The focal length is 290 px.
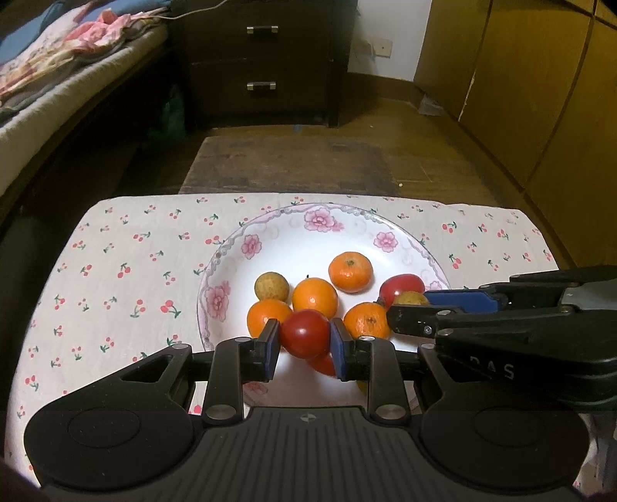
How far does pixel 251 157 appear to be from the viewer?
37.7cm

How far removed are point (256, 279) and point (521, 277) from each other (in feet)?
0.647

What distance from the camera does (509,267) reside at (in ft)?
0.883

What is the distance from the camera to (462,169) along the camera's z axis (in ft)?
2.946

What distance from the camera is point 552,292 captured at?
0.395ft

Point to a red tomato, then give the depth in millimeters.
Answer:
(305, 332), 142 millimeters

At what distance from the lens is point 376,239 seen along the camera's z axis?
0.827ft

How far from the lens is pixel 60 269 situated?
0.723 feet

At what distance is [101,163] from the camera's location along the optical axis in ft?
1.284

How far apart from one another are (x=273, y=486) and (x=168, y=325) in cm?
19.8

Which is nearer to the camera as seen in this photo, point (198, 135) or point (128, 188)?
point (128, 188)

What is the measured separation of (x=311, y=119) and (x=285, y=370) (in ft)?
3.143

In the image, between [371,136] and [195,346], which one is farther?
[371,136]

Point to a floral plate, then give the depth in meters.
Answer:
(227, 250), 0.218 meters

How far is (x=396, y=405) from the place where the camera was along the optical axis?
0.064 metres

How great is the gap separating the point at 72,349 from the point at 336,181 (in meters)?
0.344

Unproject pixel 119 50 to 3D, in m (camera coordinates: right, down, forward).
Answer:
(-0.391, -0.433, 0.379)

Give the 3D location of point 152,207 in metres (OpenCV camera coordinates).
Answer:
(-0.173, -0.059, 0.284)
